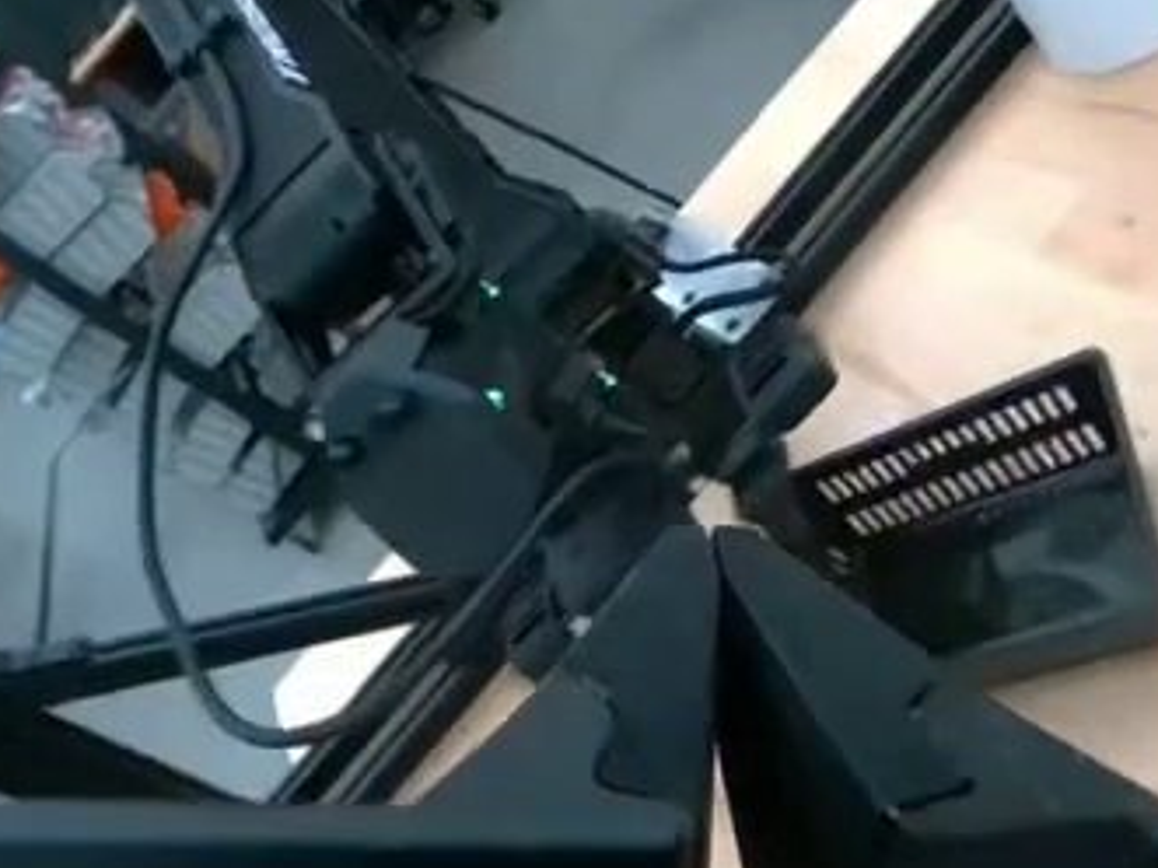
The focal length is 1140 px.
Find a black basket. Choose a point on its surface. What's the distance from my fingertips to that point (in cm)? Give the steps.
Where the fingertips would meet: at (705, 574), depth ≈ 10.9 cm
Black basket: at (984, 509), depth ≈ 48.0 cm
Forward = object depth - fingertip depth = 48.0 - 10.9 = 37.1 cm
Right of the fingertips ≈ 15.4 cm
Down from the fingertips ≈ 3.6 cm
Straight-line distance = √(forward² + right² + down²) = √(37.1² + 15.4² + 3.6²) = 40.3 cm
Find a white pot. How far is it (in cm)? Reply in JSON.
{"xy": [1107, 1], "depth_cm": 55.3}
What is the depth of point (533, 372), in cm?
39.4
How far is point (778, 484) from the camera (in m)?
0.448
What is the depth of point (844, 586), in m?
0.497
